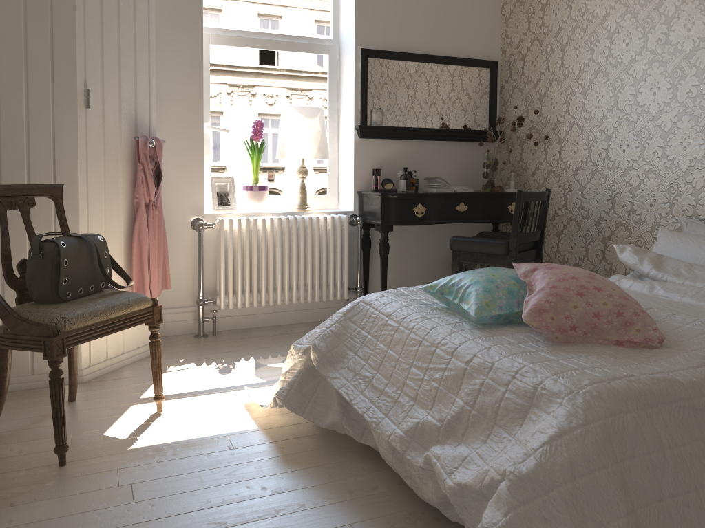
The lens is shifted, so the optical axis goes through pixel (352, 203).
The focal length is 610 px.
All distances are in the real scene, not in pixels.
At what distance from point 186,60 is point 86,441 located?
2.12m

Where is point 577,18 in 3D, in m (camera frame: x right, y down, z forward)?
(1.34, -1.10, 3.63)

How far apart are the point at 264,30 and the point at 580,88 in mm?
1993

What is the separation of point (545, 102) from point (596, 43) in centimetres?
51

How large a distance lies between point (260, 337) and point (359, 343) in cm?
153

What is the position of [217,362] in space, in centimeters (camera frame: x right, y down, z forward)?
(-67, 79, 300)

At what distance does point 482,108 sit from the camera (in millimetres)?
4263

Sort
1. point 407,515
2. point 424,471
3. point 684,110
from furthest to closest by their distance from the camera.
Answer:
point 684,110 > point 407,515 > point 424,471

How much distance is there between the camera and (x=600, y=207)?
11.4 ft

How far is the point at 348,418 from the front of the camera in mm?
2010

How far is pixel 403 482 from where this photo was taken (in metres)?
1.85

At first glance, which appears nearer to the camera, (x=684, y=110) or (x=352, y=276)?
(x=684, y=110)

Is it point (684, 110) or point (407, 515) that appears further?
point (684, 110)

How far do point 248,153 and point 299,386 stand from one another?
6.77 feet

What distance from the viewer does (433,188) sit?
12.7 feet

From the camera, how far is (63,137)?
264 cm

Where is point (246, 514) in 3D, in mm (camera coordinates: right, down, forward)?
(-293, 860, 1673)

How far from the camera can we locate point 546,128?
12.7 ft

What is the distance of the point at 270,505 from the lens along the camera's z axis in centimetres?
172

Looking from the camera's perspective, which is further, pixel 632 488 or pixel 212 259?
pixel 212 259

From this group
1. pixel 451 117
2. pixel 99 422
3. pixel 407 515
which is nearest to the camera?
pixel 407 515

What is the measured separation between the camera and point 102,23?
2.78 m

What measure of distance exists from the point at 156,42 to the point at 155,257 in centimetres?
122
